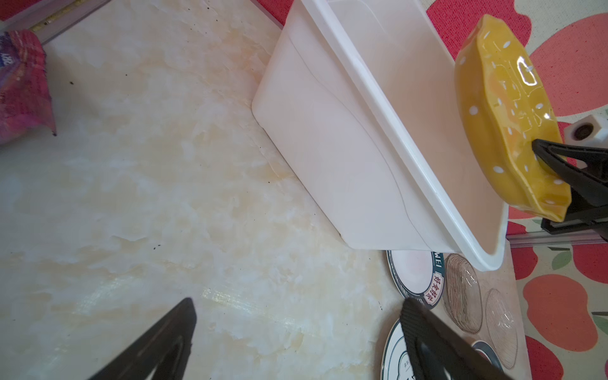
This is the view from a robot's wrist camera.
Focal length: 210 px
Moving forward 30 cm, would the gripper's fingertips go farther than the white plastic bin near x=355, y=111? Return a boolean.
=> True
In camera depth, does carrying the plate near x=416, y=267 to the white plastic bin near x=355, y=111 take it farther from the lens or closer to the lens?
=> Closer
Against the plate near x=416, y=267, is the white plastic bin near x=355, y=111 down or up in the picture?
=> Up
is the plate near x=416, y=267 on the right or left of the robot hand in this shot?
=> Right
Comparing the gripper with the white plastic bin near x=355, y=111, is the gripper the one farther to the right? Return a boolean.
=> False
